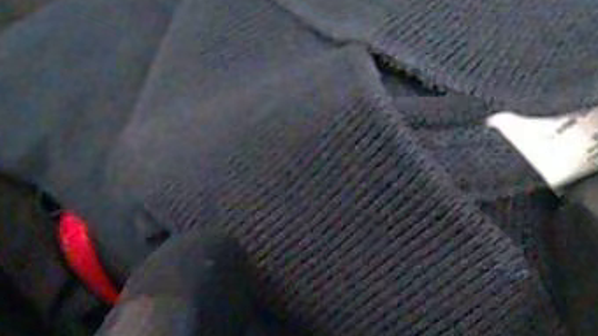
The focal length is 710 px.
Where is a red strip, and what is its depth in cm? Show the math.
Position in the image: (76, 243)
Edge pixels: (61, 213), (105, 301)
Apparent span = √((105 − 61)² + (301 − 213)²) = 98 px
Physical span ≈ 3.3 cm
Depth = focal length × physical span ÷ apparent span = 710 × 3.3 ÷ 98 = 23.9 cm
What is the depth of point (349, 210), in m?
0.104
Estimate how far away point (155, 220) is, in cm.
12.5
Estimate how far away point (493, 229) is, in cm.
9.7
